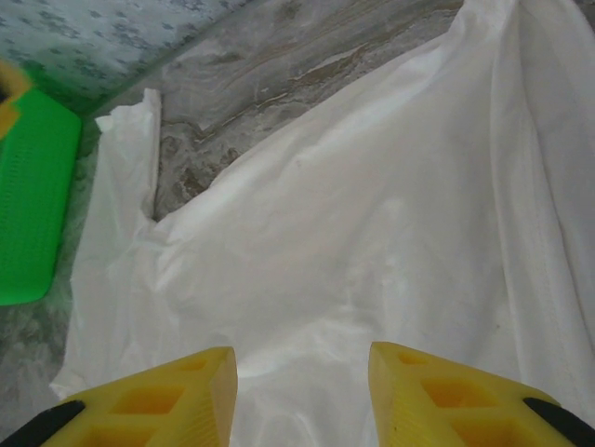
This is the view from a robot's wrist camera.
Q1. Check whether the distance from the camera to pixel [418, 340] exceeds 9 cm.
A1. Yes.

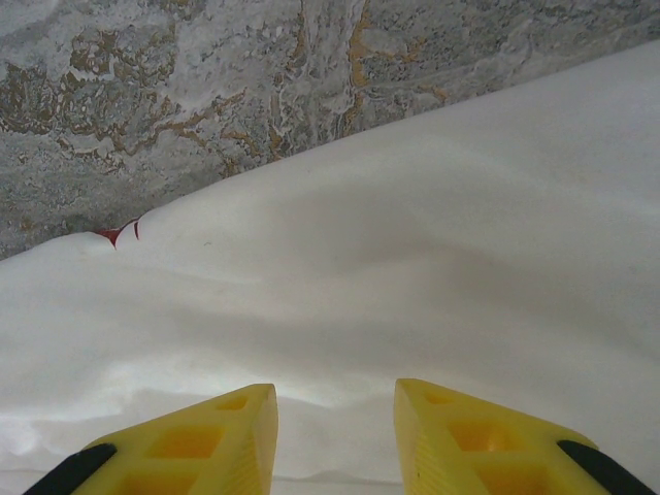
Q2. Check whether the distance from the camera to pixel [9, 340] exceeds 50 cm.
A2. No.

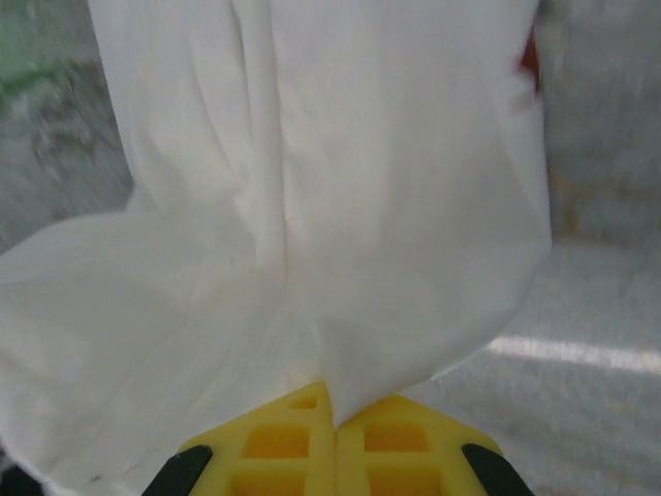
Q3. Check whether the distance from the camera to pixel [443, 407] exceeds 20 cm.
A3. No.

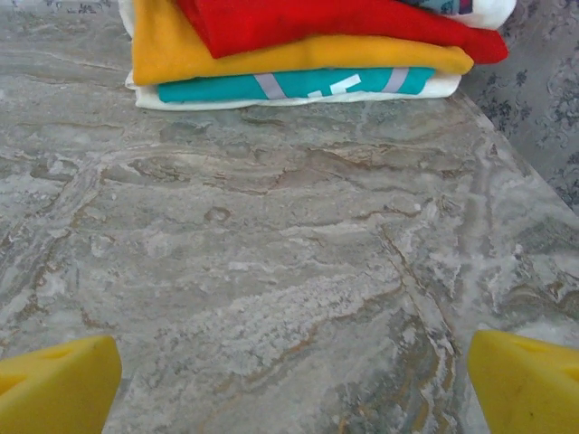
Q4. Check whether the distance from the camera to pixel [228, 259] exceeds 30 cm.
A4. No.

